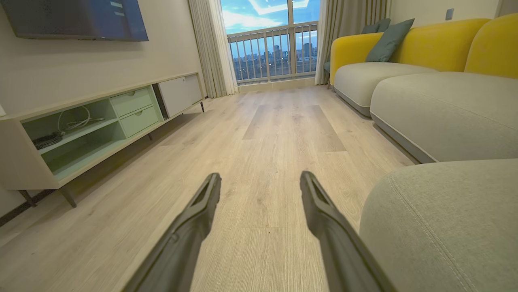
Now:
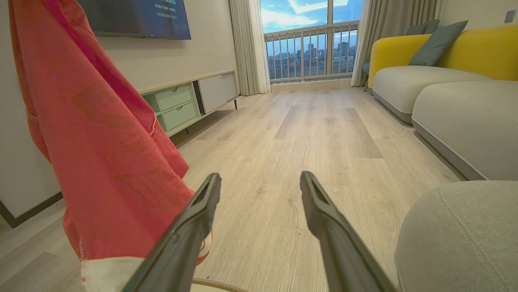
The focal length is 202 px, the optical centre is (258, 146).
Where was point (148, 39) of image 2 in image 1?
[99, 41]
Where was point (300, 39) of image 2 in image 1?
[263, 39]
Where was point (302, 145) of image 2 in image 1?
[271, 143]
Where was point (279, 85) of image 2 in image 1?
[247, 86]
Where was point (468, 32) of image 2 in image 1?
[415, 29]
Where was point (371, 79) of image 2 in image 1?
[332, 77]
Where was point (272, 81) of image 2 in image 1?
[239, 82]
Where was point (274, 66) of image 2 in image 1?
[240, 67]
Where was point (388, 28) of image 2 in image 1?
[345, 28]
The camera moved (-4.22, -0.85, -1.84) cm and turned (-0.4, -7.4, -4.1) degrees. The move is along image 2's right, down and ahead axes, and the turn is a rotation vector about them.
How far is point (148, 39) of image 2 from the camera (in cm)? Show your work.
Match in image 1: (99, 41)
Lens distortion: small
Corrected for the turn = (99, 41) rotated by (0.4, 7.4, 4.1) degrees = (144, 39)
Shift in x = 144 - 148 = -4 px, too small to triangulate
Estimated depth: about 169.7 cm
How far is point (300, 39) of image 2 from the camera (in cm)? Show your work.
Match in image 1: (263, 39)
Lens distortion: small
Corrected for the turn = (263, 39) rotated by (0.4, 7.4, 4.1) degrees = (297, 37)
Shift in x = 297 - 300 = -3 px, too small to triangulate
Estimated depth: about 351.2 cm
